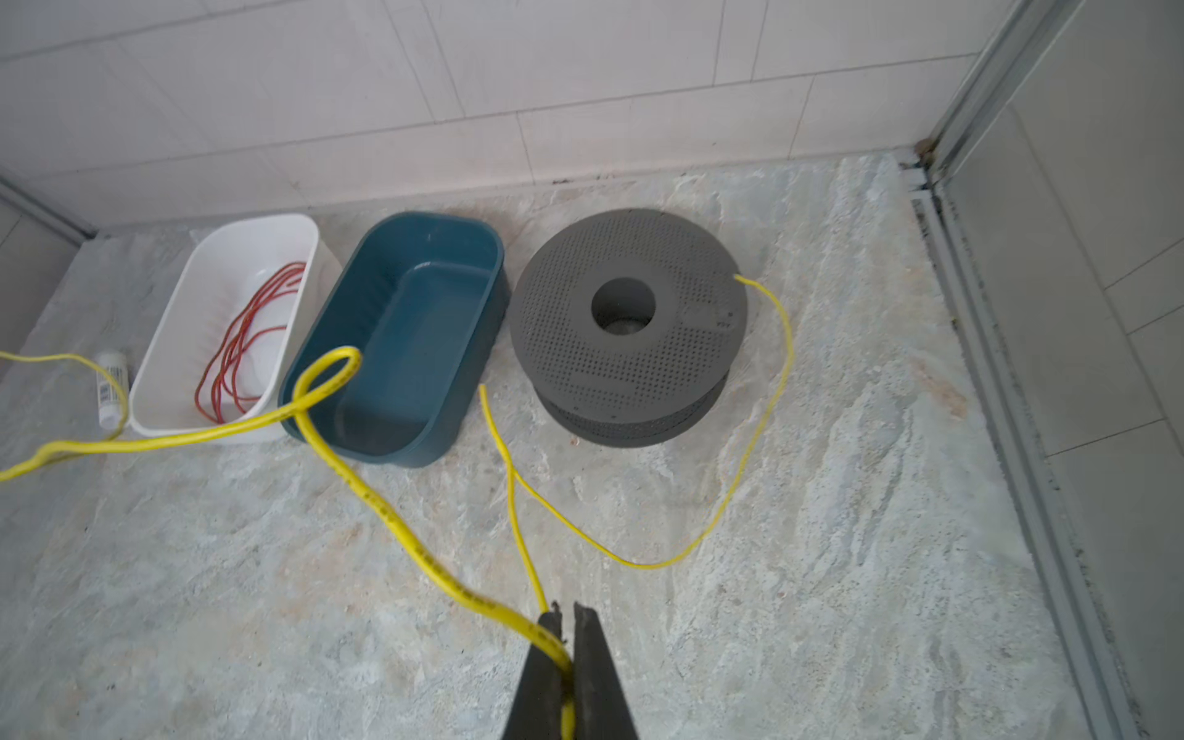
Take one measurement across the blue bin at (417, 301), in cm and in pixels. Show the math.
True span: about 17.2 cm
Edge pixels: (325, 304), (483, 367)
Apparent span = sqrt((483 - 325)^2 + (367 - 304)^2) = 170 px
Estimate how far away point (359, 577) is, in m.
0.374
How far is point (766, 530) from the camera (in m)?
0.335
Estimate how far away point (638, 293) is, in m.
0.378
